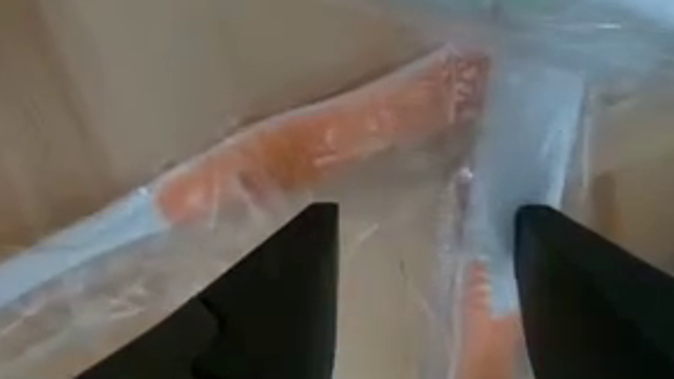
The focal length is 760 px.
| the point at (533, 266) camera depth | 10 centimeters |
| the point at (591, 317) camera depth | 8 centimeters |
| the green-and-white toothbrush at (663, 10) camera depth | 9 centimeters |
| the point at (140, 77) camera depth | 10 centimeters |
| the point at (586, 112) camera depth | 11 centimeters |
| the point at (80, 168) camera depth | 11 centimeters |
